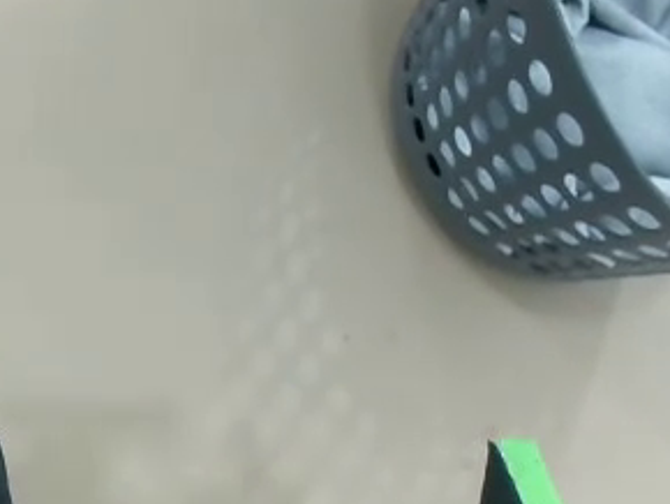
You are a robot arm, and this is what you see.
For the training pants at [666, 33] and the basket at [527, 109], whose distance to the camera is larger? -> The training pants
Tell me the distance between the training pants at [666, 33] and the spot at pixel [380, 493]. Roughly is fine. -> Approx. 283 mm
Camera distance of the spot at pixel [47, 255]? Roughly is fine. -> Approx. 410 mm
